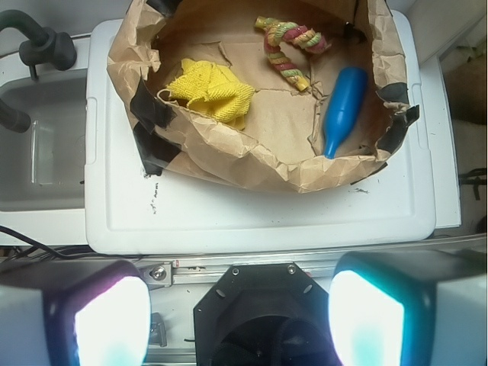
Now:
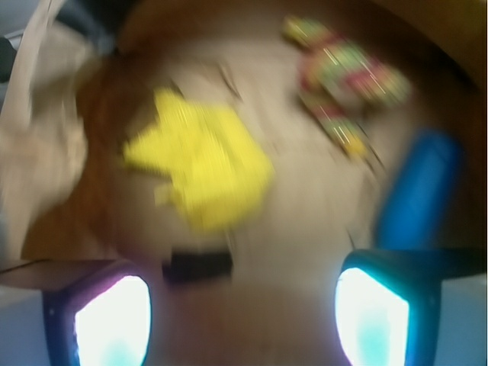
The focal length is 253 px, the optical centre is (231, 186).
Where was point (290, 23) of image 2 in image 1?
[258, 21]
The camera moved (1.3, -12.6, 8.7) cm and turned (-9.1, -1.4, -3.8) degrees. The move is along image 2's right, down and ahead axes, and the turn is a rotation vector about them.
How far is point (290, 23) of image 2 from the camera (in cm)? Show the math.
In image 1: (258, 21)
Lens distortion: too large to triangulate
Depth by eye ≈ 17.2 cm
